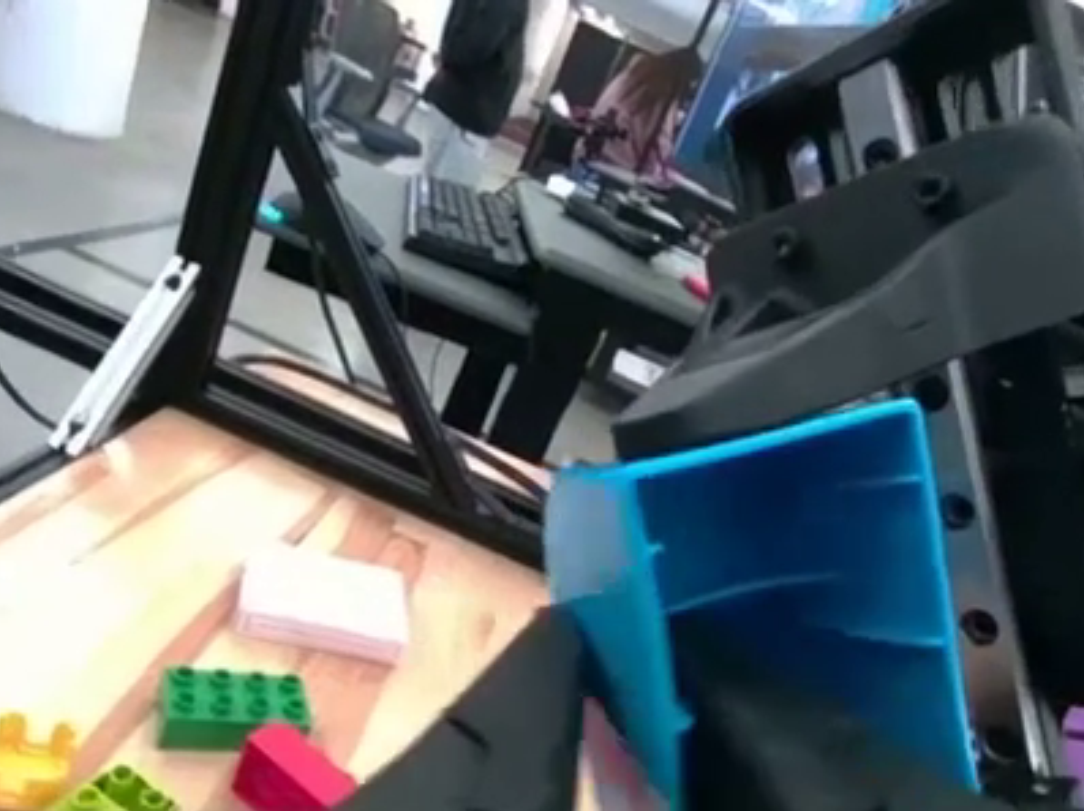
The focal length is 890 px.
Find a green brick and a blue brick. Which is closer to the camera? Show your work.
Green brick: at (235, 706), depth ≈ 39.5 cm
Blue brick: at (785, 600), depth ≈ 11.0 cm
Depths: 11.0 < 39.5
Closer: blue brick
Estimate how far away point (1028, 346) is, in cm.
14.7
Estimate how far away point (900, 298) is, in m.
0.117
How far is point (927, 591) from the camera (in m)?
0.097
